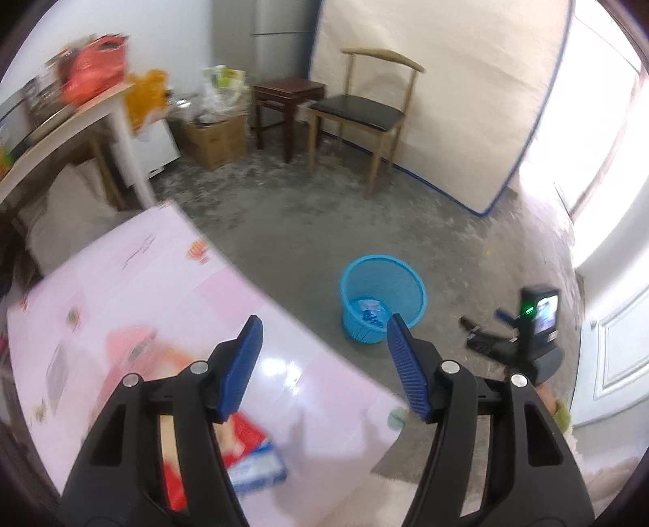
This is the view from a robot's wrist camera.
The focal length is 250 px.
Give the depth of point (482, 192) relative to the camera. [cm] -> 118.5cm
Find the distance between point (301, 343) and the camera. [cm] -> 31.5cm
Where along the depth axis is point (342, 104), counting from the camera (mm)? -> 1039mm
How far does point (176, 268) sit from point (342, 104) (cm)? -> 107.2cm
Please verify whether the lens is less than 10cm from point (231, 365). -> Yes
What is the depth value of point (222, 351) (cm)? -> 8.6cm
